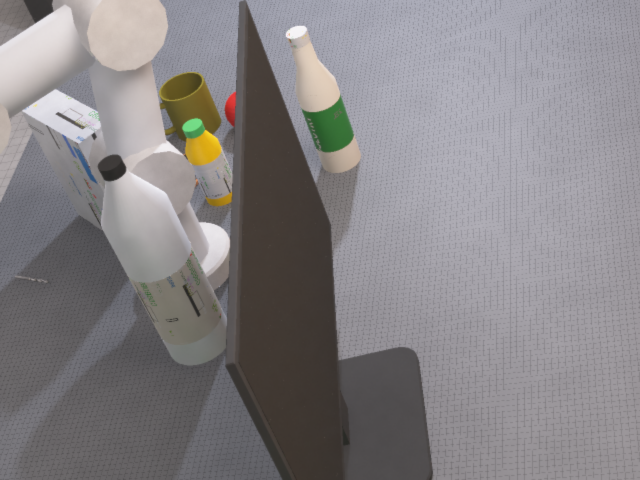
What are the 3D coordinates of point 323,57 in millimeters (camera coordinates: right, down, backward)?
(6, -306, -2070)

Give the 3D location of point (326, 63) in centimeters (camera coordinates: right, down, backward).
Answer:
(1.1, -29.3, -205.4)

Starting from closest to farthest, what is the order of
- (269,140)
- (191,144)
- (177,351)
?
(269,140), (177,351), (191,144)

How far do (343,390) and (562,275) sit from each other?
311mm

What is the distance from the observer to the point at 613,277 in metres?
1.514

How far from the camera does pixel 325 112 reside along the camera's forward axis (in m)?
1.754

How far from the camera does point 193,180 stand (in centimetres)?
161.8

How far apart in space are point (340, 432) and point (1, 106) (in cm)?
57.3

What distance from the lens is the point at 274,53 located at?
212.4 cm

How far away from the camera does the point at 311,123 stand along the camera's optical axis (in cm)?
177.4

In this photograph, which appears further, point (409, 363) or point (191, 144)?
point (191, 144)

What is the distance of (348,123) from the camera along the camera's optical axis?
1.794 meters

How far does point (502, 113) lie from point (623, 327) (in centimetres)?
47.5

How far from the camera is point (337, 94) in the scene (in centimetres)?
175.6

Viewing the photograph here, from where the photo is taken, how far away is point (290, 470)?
1066 millimetres

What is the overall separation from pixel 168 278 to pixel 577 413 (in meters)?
0.513

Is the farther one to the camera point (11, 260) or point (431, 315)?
point (11, 260)

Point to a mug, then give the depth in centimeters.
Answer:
[188,103], 194.8 centimeters
